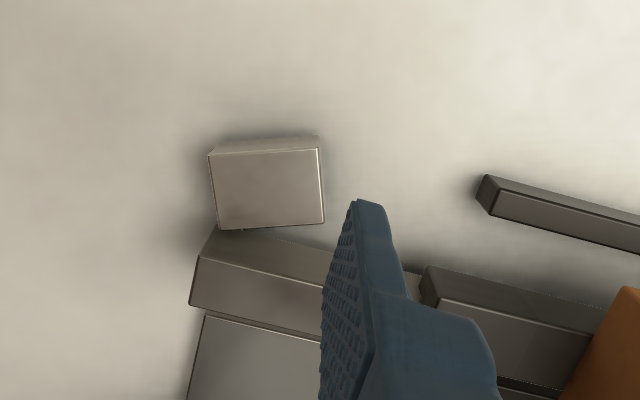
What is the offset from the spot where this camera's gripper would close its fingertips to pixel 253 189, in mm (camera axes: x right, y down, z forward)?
(-40, -19, 119)

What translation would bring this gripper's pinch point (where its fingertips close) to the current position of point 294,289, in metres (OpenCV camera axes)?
(-0.017, 0.033, 0.109)

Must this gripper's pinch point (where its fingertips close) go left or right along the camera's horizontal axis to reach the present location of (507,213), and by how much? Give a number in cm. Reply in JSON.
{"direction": "right", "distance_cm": 9.8}

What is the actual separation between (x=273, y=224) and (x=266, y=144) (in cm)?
4.4

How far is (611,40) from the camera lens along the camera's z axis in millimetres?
261

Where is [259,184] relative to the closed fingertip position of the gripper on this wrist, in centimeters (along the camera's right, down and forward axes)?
(-3.7, -2.2, 11.8)

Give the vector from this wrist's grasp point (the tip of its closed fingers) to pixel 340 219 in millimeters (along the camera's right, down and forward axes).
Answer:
(8, -1, 155)

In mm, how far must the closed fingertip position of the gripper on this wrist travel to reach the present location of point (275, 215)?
128

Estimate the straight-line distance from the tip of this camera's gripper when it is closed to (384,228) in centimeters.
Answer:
2.6

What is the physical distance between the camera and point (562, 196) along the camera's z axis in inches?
11.15

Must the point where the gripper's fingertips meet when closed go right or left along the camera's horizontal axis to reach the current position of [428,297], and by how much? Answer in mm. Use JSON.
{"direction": "right", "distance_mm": 53}

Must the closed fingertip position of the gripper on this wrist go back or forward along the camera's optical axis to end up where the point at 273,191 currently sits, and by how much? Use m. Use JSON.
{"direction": "forward", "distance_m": 0.120}

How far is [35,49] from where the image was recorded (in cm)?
26.7

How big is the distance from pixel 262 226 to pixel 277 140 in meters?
0.049

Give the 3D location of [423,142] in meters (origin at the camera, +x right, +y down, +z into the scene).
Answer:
(0.060, -0.033, 0.281)

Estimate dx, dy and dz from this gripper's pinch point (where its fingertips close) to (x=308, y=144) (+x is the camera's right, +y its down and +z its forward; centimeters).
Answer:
(-1.0, -4.3, 11.5)

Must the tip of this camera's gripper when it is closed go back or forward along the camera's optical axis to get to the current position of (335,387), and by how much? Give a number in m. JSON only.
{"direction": "back", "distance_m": 0.052}

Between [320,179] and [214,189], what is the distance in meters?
0.058

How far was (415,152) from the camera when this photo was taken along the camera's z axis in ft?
0.930

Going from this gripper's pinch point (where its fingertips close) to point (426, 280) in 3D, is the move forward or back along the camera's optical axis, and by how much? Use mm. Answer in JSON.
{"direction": "forward", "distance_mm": 125}
